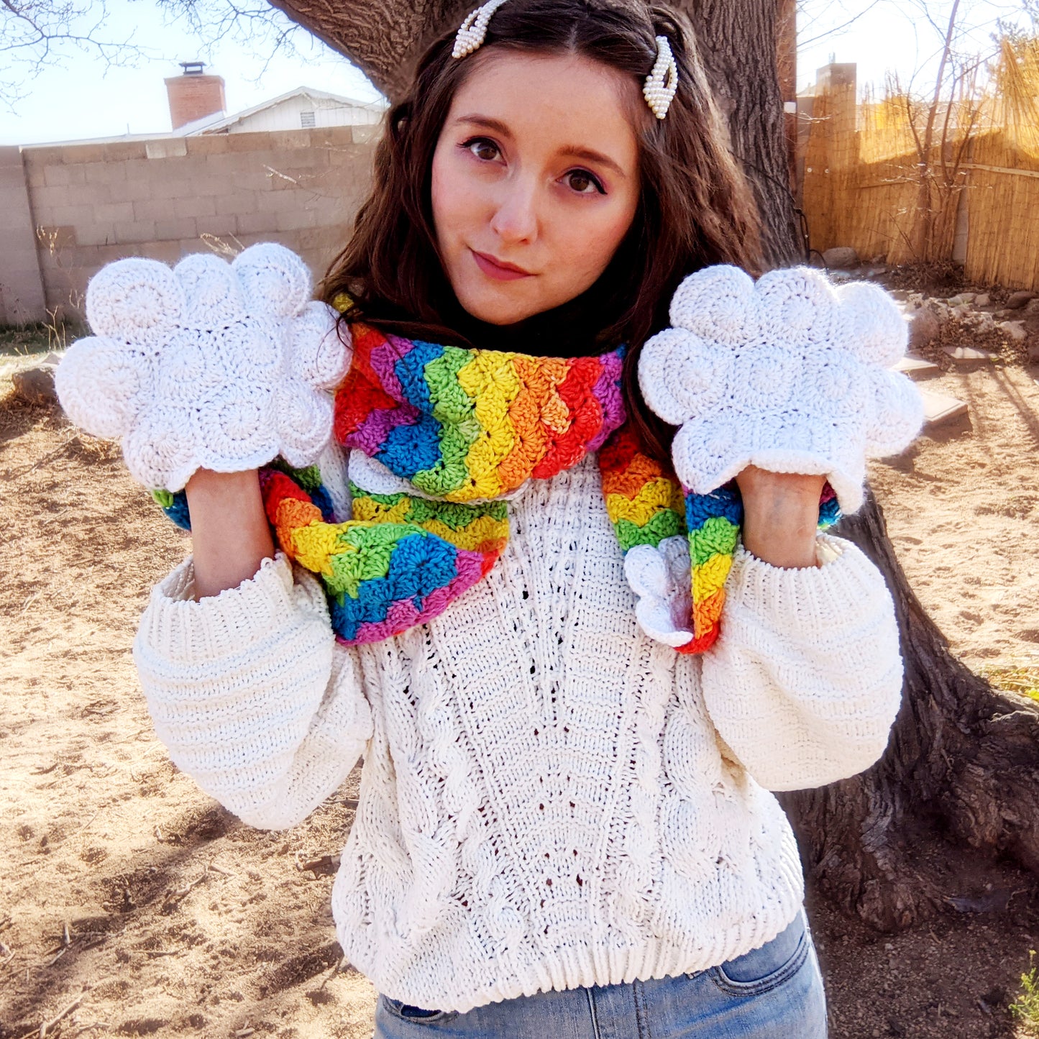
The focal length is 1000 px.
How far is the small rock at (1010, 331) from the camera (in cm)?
712.9
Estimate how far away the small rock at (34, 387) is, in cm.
602.0
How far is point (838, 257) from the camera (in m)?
9.93
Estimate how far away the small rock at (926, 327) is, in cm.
714.8
